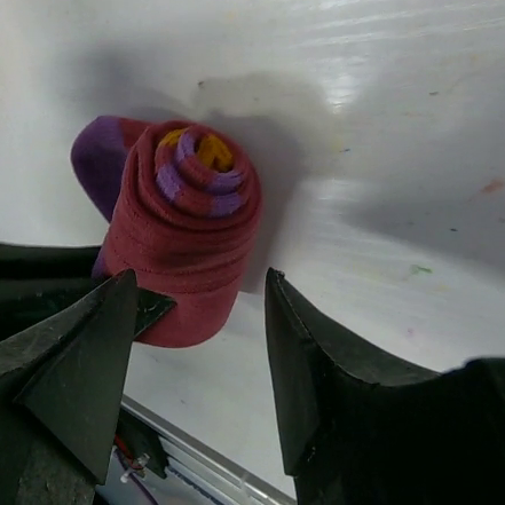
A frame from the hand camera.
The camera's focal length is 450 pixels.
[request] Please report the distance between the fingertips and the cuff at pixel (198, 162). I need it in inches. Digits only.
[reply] 1.6
